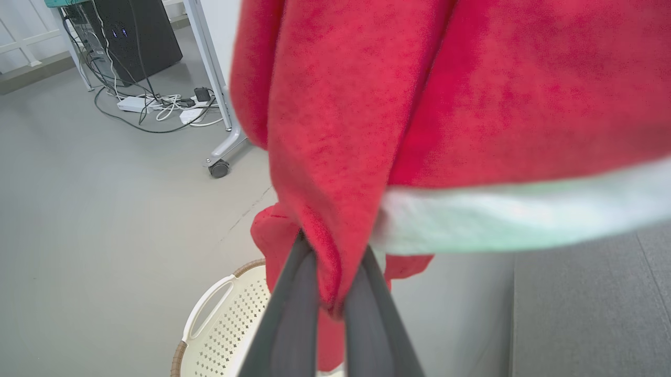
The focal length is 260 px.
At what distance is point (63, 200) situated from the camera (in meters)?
0.813

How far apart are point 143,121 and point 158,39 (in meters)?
0.867

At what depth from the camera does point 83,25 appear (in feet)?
4.020

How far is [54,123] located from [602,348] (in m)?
2.015

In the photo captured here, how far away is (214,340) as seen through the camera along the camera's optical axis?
1.372 feet

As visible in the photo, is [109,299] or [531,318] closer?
[531,318]

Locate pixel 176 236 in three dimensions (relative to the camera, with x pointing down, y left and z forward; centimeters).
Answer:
(13.5, 42.5, 69.3)

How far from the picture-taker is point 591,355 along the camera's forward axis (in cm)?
22.3

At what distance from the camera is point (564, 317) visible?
0.277 meters

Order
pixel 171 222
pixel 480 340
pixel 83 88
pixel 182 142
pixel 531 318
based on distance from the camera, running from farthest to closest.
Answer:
1. pixel 83 88
2. pixel 182 142
3. pixel 171 222
4. pixel 480 340
5. pixel 531 318

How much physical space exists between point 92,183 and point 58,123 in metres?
0.713

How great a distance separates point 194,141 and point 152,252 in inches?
20.76

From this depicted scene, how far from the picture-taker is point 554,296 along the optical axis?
12.09 inches

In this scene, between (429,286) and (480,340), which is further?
(429,286)

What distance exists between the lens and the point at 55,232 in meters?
0.718

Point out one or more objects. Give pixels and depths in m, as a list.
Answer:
- black computer case [136, 36]: 1.431 m

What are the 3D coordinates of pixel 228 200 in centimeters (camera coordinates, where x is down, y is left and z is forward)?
(4.0, 31.9, 78.2)

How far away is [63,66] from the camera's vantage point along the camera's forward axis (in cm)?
177.6
